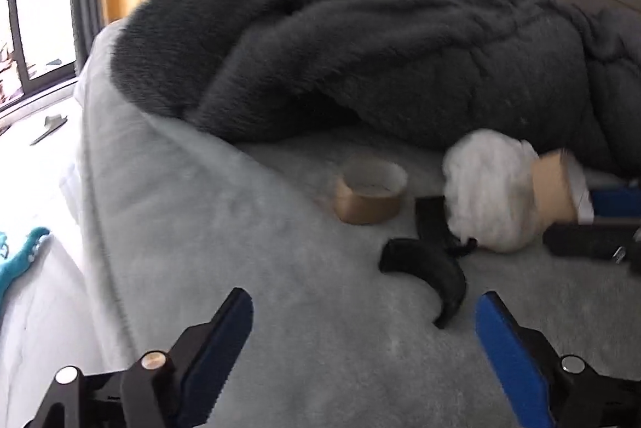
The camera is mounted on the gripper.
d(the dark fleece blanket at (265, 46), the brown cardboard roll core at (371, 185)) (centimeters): 11.6
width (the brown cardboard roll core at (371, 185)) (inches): 1.6
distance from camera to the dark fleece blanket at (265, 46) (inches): 7.8
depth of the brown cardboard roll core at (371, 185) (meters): 0.210
